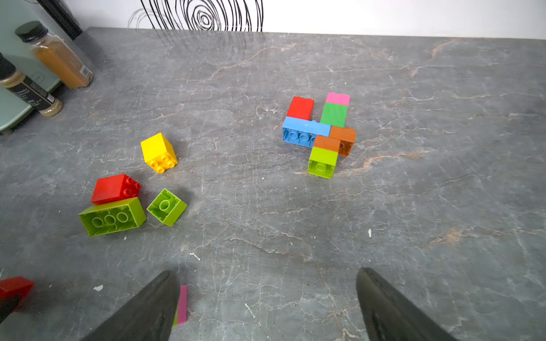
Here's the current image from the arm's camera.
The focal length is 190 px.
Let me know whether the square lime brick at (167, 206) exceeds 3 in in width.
no

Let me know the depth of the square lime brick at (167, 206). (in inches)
9.9 in

